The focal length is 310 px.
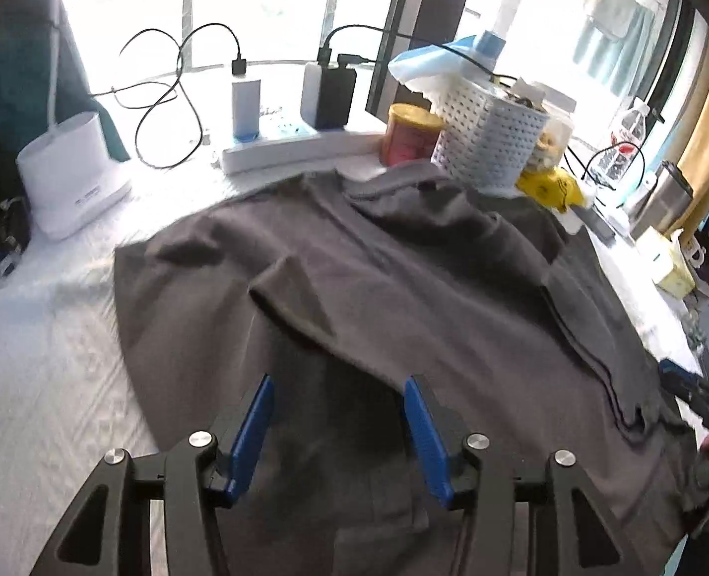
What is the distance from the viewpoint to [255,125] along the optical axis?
246 mm

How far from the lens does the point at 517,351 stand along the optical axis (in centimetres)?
18.2

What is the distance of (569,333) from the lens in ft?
0.619

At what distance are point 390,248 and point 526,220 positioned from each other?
0.150m

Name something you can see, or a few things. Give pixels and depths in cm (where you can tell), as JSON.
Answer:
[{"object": "red jar", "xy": [407, 135], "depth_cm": 26.6}, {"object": "white textured tablecloth", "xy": [45, 353]}, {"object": "white basket", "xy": [486, 135], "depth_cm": 24.4}, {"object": "dark grey T-shirt", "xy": [392, 284], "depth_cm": 19.8}]

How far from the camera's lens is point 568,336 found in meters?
0.188

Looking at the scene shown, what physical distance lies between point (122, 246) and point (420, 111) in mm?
293

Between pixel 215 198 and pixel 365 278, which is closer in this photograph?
pixel 365 278

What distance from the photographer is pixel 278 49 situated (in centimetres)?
130.8

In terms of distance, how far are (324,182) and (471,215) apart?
0.117 metres

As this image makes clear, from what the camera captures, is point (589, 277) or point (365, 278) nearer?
point (365, 278)

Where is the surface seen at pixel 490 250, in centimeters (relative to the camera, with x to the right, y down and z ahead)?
(9.8, -2.8, 20.4)

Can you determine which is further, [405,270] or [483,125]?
[483,125]

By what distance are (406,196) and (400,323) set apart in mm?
98

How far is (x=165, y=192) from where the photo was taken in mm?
220

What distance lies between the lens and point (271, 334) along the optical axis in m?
0.149

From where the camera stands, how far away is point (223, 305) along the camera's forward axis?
0.156 m

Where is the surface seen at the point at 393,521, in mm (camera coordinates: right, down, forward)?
(20, 107, 110)
